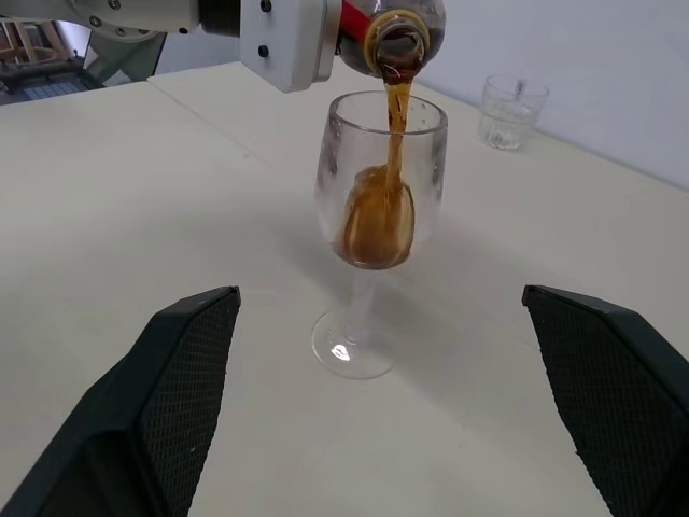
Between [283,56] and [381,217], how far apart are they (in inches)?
3.48

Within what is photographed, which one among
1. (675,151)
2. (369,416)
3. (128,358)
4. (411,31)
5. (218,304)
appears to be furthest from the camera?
(675,151)

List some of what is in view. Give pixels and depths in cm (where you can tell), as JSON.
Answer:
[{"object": "short tumbler", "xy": [512, 108], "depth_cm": 55.4}, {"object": "wine glass", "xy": [376, 183]}]

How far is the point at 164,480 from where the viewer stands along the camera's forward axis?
63mm

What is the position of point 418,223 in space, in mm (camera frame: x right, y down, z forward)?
(43, -19, 228)

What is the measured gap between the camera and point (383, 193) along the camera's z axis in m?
0.209

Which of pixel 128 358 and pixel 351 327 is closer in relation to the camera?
pixel 128 358

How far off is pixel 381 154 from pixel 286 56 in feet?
0.201

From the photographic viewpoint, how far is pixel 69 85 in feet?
3.184

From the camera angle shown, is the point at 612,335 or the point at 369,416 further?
the point at 369,416

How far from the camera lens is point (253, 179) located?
1.607ft

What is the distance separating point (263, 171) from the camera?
0.504 metres

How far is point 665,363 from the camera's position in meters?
0.064

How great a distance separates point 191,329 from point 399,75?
0.172 meters

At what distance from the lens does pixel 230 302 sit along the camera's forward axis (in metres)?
0.096

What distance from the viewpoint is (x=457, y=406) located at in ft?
0.954

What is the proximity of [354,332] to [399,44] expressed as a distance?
20.3 cm

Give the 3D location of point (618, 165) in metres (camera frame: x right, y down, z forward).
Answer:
(0.389, -0.130, 0.582)
